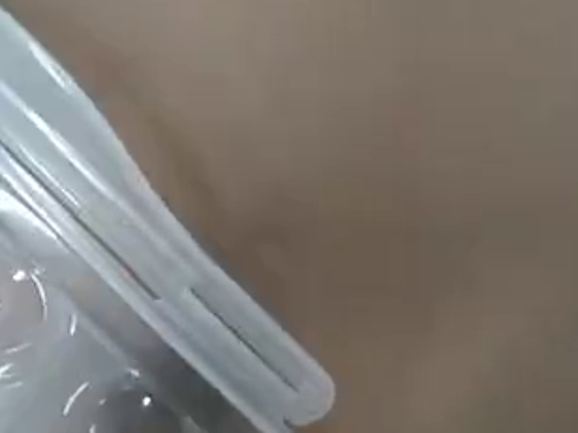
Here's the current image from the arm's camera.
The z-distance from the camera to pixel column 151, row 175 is 18 cm.
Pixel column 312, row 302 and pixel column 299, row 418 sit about 3 cm from each other.
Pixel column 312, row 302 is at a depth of 18 cm.
